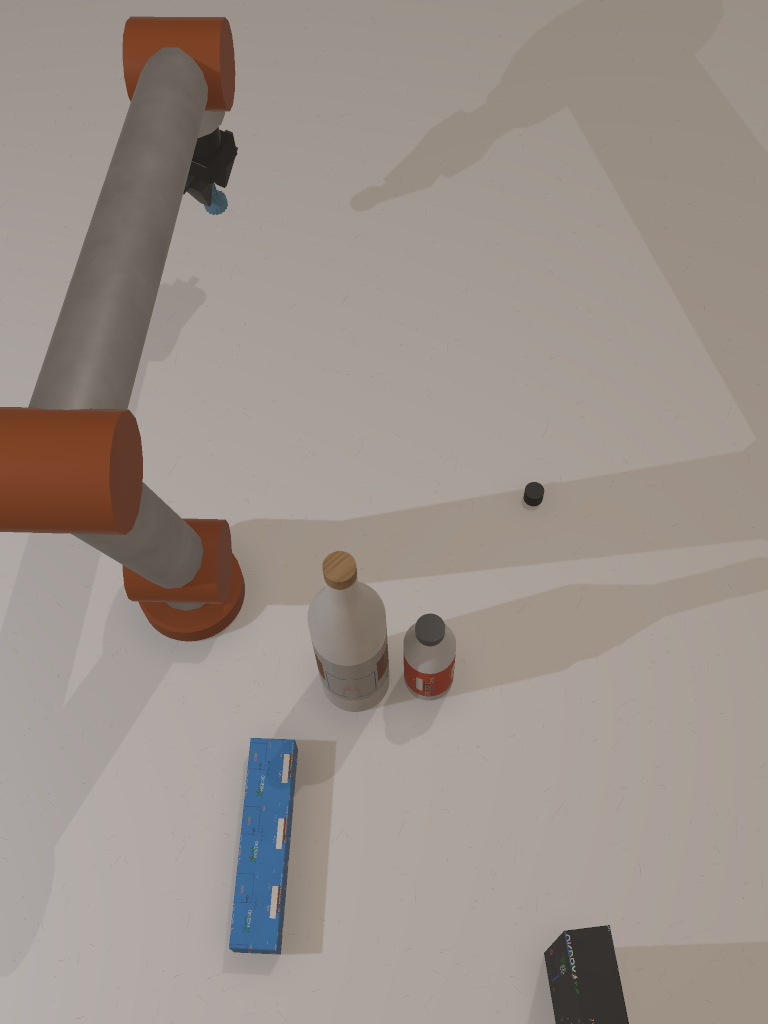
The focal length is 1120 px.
1. Determine whether the bottle at x=429, y=658 or the cap at x=533, y=494 is closer to the camera.
The bottle.
2. Looking at this photo, what's the depth of the bolt at x=217, y=202? I need it in m. Round it.
The camera is 1.36m from the bolt at x=217, y=202.
3. Estimate, in the real 3D scene, the distance from the cap at x=533, y=494 to the bolt at x=217, y=202. I need it in m. Round it.
I'd say 0.52m.
